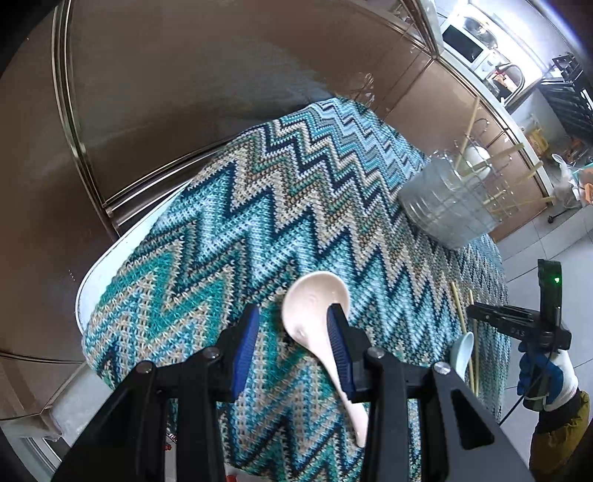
Prompt: Could you check which is nearer to the camera, the surface at x=328, y=165 or the surface at x=302, y=319?
Response: surface at x=302, y=319

Prompt: how far the surface at x=328, y=165 from the surface at x=416, y=194
Use inches. Digits only.
Response: 4.6

Prompt: Roughly how far is the surface at x=111, y=338 from the surface at x=203, y=141 in the actual scene (inches)? Digits only.
Response: 8.5

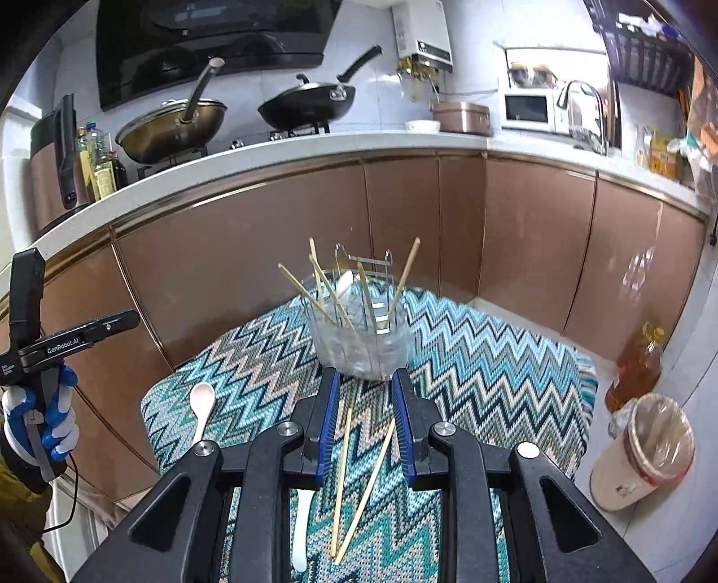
Prompt: Could you check which is nearer to the camera, the surface at x=589, y=409 or the surface at x=590, y=210?
Response: surface at x=589, y=409

Prompt: how far the surface at x=334, y=267 from the surface at x=415, y=218
Use inches. Digits only.
Response: 11.7

Prompt: Roughly how far is the surface at x=590, y=210 from the surface at x=426, y=505 in the actual scene (inches)? Digits only.
Response: 37.7

